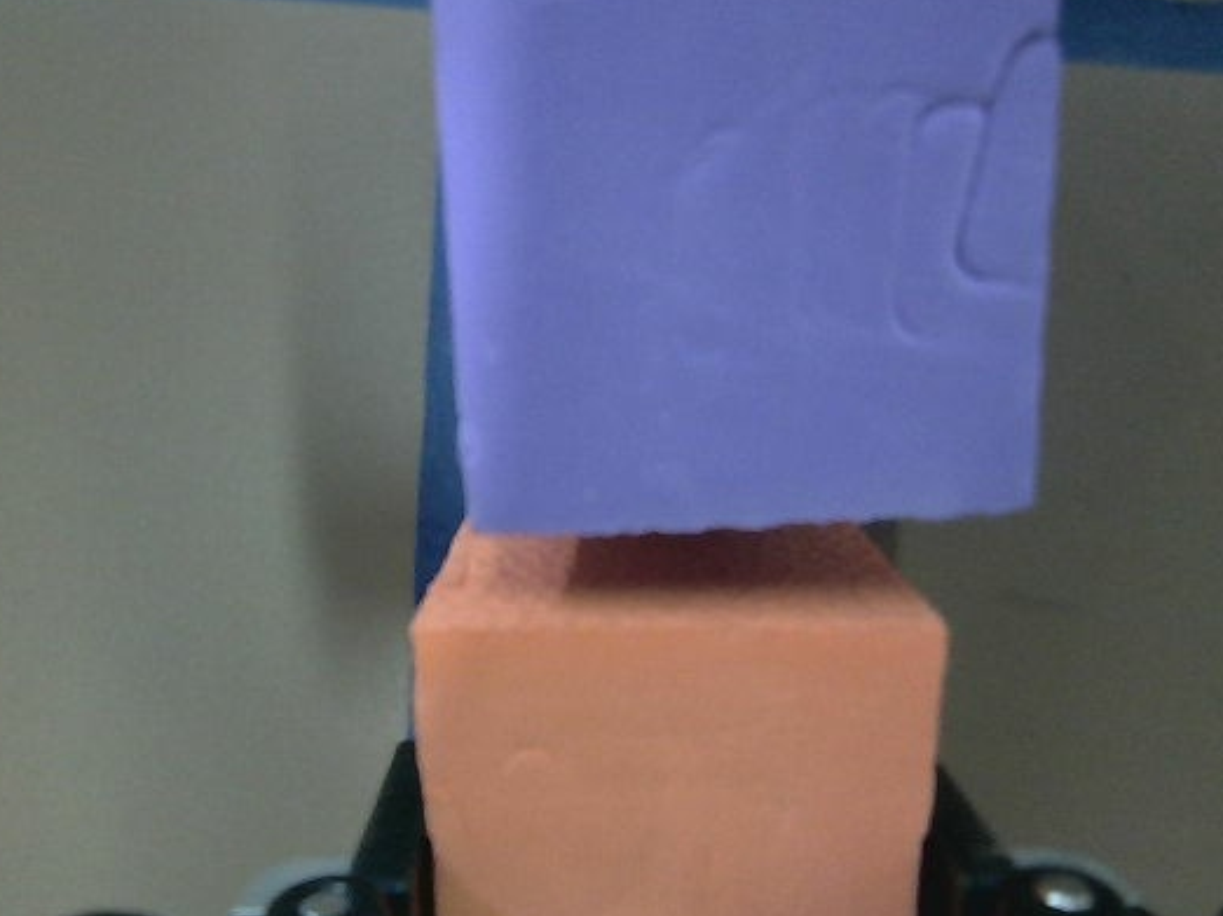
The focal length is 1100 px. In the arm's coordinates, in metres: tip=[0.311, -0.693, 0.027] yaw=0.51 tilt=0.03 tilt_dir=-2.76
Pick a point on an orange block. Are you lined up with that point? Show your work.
Orange block: pixel (671, 814)
Where the gripper would land: (662, 791)
Error right in the picture ≈ 0.001 m
Error up in the picture ≈ 0.014 m, ignoring height (the point only appears below the landing spot because of the viewpoint)
Picture right, in the arm's axes = (cos(yaw), sin(yaw)) = (cos(0.51), sin(0.51)) = (0.873, 0.488)
Picture up, in the arm's axes = (-sin(yaw), cos(yaw)) = (-0.488, 0.873)
Move = error right × picture right + error up × picture up = 0.001 × (0.873, 0.488) + 0.014 × (-0.488, 0.873) = (-0.006, 0.013) m
Goal = tip + move = (0.311, -0.693) + (-0.006, 0.013) = (0.305, -0.680) m
Length of the move = √((-0.006)² + 0.013²) = 0.014 m
Lined up (within 0.02 m)? 0.014 < 0.02, so yes
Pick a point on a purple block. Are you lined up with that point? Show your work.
Purple block: pixel (741, 249)
Where the gripper would land: (662, 791)
Error right in the picture ≈ 0.008 m
Error up in the picture ≈ 0.075 m
Picture right, in the arm's axes = (cos(yaw), sin(yaw)) = (cos(0.51), sin(0.51)) = (0.873, 0.488)
Picture up, in the arm's axes = (-sin(yaw), cos(yaw)) = (-0.488, 0.873)
Move = error right × picture right + error up × picture up = 0.008 × (0.873, 0.488) + 0.075 × (-0.488, 0.873) = (-0.030, 0.069) m
Goal = tip + move = (0.311, -0.693) + (-0.030, 0.069) = (0.281, -0.624) m
Length of the move = √((-0.030)² + 0.069²) = 0.075 m
Lined up (within 0.02 m)? 0.075 ≥ 0.02, so no
